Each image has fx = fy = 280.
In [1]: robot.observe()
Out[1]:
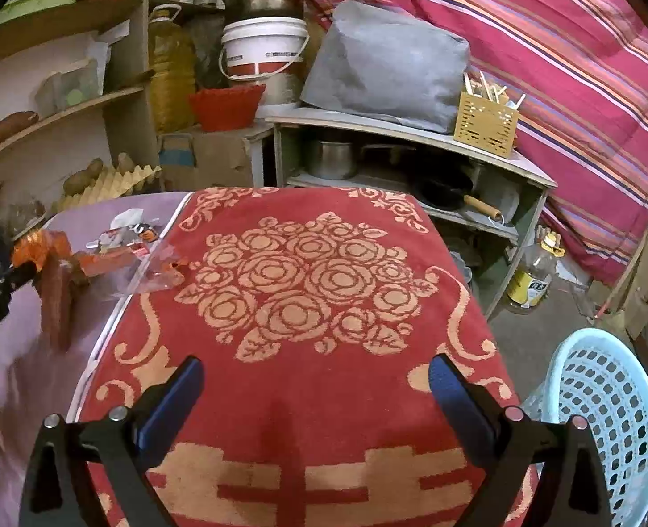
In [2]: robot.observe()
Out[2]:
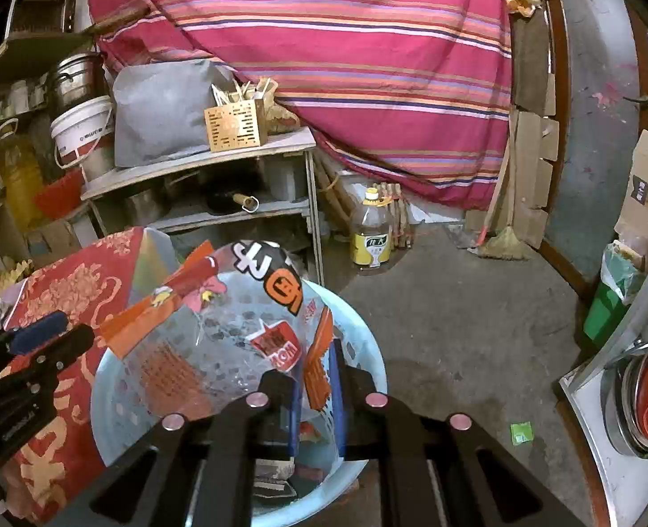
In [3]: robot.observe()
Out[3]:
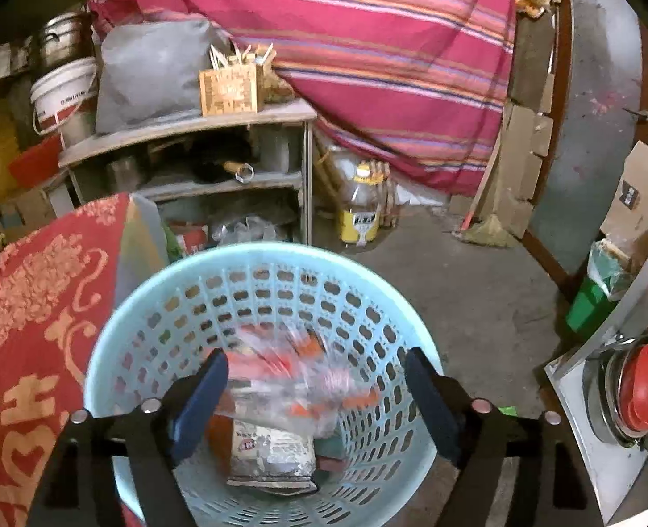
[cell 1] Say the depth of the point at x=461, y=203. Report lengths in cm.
65.2cm
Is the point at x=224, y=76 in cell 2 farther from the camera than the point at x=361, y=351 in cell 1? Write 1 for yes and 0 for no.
1
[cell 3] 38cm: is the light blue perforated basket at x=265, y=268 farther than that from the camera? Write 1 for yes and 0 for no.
0
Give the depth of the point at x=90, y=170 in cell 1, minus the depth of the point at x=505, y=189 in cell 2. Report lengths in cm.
-54.5cm
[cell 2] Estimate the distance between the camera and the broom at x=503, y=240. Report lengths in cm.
112.9cm
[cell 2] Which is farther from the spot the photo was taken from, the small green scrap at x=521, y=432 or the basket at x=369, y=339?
the small green scrap
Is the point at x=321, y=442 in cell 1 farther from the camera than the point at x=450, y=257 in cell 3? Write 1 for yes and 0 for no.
0
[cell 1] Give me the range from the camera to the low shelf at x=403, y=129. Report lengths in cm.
60.3cm
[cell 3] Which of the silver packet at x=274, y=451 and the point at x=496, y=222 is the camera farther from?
the point at x=496, y=222
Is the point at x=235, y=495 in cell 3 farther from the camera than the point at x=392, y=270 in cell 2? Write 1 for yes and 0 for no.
0
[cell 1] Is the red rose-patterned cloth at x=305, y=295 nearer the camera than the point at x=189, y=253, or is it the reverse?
the red rose-patterned cloth at x=305, y=295
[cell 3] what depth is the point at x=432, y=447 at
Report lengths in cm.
12.0cm
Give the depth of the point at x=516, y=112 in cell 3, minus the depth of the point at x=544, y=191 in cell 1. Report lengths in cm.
47.7cm
